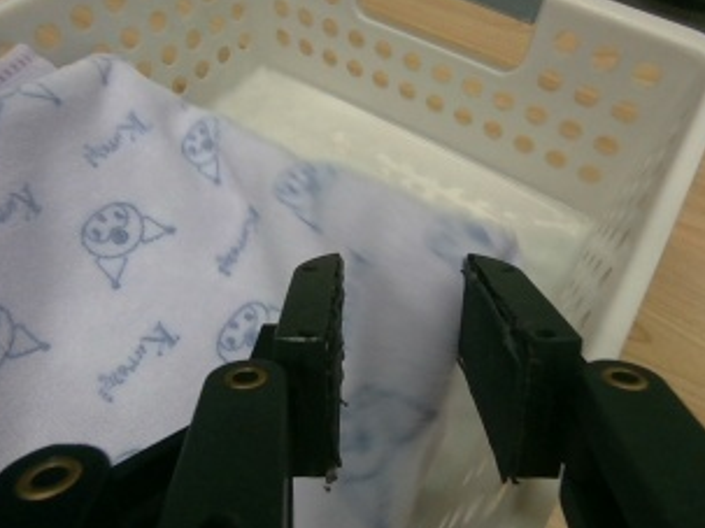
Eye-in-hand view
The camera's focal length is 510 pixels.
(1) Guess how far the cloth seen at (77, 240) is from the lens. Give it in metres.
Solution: 0.16 m from the camera.
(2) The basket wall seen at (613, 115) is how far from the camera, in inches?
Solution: Roughly 7 in.
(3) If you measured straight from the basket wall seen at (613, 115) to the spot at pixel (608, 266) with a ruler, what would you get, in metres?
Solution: Straight line: 0.08 m.
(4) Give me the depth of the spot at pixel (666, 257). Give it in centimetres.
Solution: I'd estimate 21 cm.
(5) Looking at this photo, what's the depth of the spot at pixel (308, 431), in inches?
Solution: 3 in or so.
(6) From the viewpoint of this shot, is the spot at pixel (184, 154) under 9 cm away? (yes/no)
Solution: no
